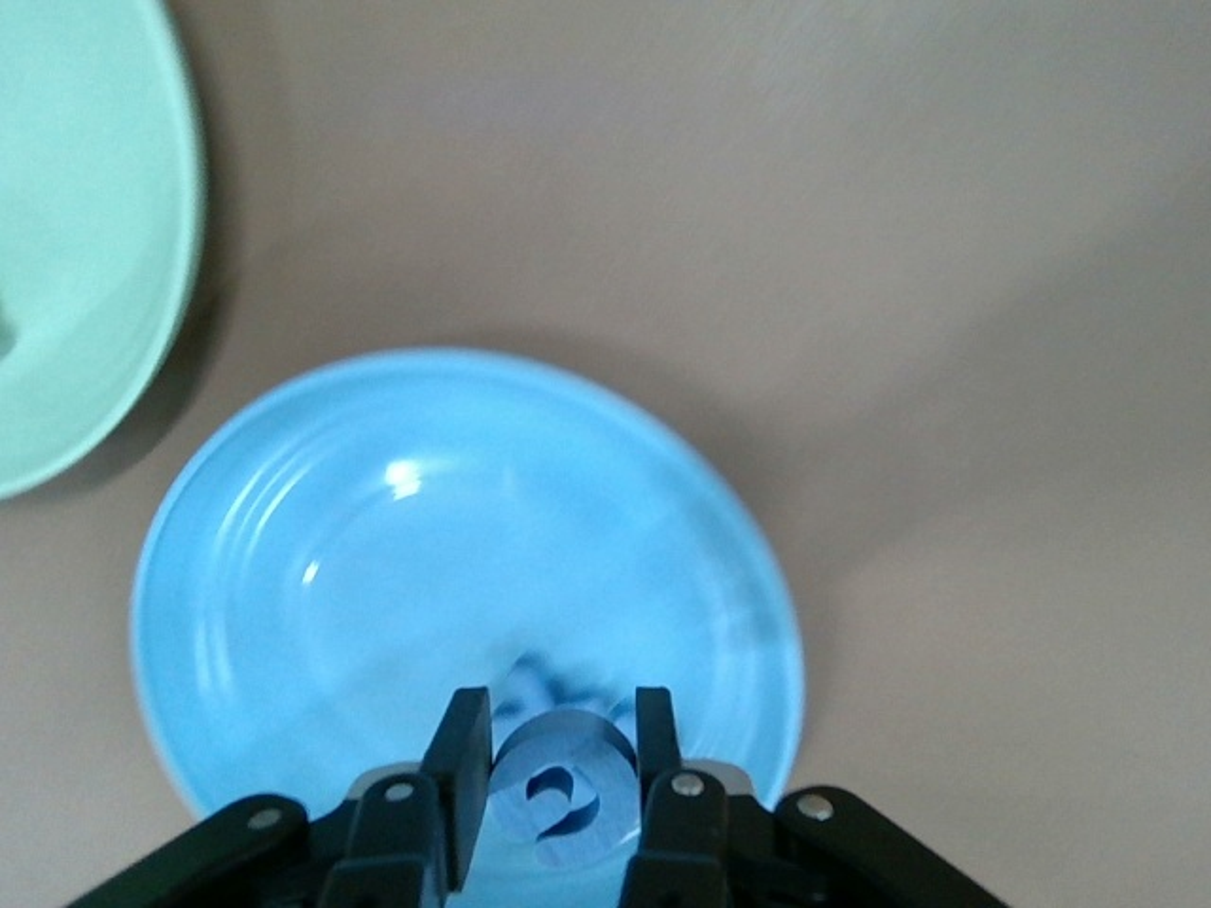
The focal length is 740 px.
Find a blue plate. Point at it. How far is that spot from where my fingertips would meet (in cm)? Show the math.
Where the fingertips would meet: pixel (561, 723), depth ≈ 16.4 cm
Blue plate: pixel (413, 521), depth ≈ 23.0 cm
Ahead = object depth − fingertip depth = 23.0 − 16.4 = 6.6 cm
Right of the fingertips ≈ -5.1 cm
Down from the fingertips ≈ -4.0 cm
Total distance = √(ahead² + right² + down²) = √(6.6² + (-5.1)² + (-4.0)²) = 9.3 cm
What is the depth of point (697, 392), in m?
0.209
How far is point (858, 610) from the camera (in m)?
0.222
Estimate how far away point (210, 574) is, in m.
0.233
